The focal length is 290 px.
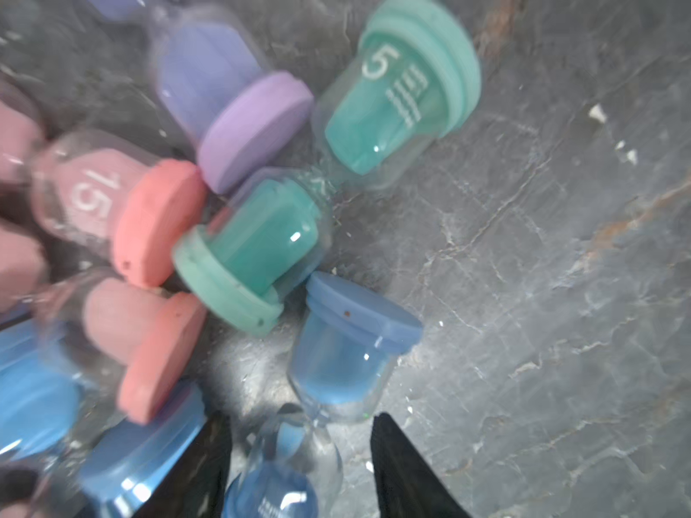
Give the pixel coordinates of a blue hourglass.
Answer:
(343,354)

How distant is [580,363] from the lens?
0.510 ft

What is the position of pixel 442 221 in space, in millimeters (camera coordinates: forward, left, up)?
(134, -41, 15)

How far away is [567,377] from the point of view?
0.155 meters

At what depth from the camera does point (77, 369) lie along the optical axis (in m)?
0.087

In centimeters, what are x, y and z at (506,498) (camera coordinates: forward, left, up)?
(16.0, -8.0, -11.4)

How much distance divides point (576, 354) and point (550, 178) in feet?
0.259

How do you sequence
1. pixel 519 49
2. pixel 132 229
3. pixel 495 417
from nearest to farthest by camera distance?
pixel 132 229
pixel 519 49
pixel 495 417

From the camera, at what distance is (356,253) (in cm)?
12.9

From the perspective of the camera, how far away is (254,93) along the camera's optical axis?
0.078 meters

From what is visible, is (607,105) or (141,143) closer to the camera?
(141,143)

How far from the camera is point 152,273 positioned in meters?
0.088

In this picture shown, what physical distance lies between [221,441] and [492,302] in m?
0.124

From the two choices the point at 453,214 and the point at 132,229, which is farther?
the point at 453,214

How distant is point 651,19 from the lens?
0.138 m

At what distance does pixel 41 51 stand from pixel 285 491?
17.9 cm

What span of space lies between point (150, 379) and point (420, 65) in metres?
0.118

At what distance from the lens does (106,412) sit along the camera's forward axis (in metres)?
0.118
